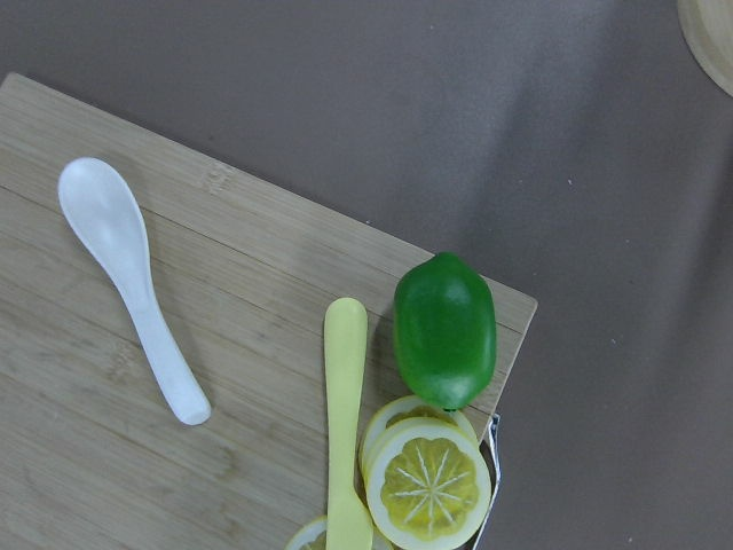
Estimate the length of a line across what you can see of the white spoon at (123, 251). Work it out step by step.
Physical span ~ 14.6 cm
Endpoints: (74, 160), (210, 408)
Span in the image = sqrt((210 - 74)**2 + (408 - 160)**2) = 283 px
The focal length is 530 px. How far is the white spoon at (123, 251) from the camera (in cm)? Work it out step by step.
Depth = focal length * physical span / span in the image = 530 * 14.6 / 283 = 27.3 cm
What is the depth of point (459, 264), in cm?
24.7
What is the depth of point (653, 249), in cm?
29.6
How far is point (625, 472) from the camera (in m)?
0.28
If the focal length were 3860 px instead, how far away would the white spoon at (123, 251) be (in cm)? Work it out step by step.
Depth = focal length * physical span / span in the image = 3860 * 14.6 / 283 = 199.1 cm
